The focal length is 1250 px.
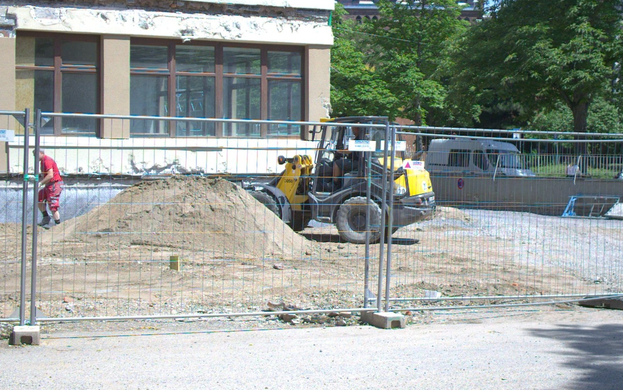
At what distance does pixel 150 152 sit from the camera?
1247 inches

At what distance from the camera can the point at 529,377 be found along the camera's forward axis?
9.70 metres

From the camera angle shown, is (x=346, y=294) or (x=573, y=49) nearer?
(x=346, y=294)

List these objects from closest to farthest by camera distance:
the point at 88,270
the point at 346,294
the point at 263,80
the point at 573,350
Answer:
the point at 573,350
the point at 346,294
the point at 88,270
the point at 263,80

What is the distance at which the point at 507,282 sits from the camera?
17.7 m

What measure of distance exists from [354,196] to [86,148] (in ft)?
30.2

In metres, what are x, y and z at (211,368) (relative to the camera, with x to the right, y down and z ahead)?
(-0.79, 1.37, 9.91)

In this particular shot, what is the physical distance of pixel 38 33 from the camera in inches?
1200

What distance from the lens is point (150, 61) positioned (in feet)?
126

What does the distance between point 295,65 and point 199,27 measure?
308 centimetres

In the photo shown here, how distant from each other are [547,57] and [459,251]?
1958 cm

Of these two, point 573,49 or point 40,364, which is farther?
point 573,49

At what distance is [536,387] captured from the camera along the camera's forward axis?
358 inches

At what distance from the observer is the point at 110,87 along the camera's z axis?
103ft

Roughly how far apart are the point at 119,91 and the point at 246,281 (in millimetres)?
15801

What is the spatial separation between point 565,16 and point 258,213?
2493 centimetres

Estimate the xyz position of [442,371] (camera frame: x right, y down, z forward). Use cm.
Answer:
(104, 139, 985)

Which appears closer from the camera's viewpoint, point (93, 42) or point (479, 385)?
point (479, 385)

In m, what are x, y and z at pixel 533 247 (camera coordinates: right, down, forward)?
(4.32, 1.01, 24.34)

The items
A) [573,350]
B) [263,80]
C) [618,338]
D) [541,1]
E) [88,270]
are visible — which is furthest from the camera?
[541,1]

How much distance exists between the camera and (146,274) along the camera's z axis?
17244 mm

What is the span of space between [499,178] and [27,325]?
32.7m

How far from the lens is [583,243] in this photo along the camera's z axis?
25.3 meters
